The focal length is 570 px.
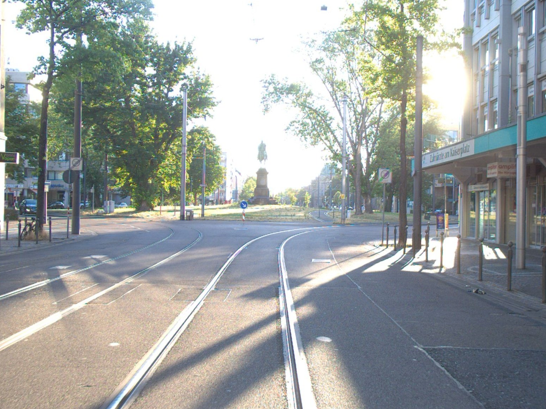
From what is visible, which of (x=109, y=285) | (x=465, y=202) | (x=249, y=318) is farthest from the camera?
(x=465, y=202)

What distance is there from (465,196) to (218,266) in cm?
1780

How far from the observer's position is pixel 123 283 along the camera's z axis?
37.3 ft

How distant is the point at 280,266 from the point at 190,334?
8.01 m

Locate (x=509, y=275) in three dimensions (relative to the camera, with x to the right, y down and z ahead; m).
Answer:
(5.57, 1.59, 13.29)

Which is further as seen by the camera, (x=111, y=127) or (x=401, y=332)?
(x=111, y=127)

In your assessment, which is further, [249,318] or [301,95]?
[301,95]

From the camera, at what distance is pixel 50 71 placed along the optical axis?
23834 millimetres

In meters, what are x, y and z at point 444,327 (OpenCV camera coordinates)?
(2.25, 1.54, 7.43)

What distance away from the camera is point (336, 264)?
15709mm

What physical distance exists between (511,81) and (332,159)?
40758mm

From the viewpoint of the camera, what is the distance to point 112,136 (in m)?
62.4

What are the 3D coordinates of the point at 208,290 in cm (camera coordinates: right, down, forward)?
(-117, 149, 1038)

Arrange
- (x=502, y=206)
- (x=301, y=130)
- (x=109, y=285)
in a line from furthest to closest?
(x=301, y=130), (x=502, y=206), (x=109, y=285)

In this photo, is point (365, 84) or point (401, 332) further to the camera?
point (365, 84)

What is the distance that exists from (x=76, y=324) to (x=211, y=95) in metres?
53.7

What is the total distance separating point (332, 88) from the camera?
6396 centimetres

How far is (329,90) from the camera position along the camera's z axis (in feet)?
212

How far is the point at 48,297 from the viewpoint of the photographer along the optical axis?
367 inches

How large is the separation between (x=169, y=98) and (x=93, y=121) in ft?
27.7

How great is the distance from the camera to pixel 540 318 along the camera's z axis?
833 centimetres

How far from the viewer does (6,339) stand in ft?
21.6

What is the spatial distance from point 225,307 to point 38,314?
103 inches
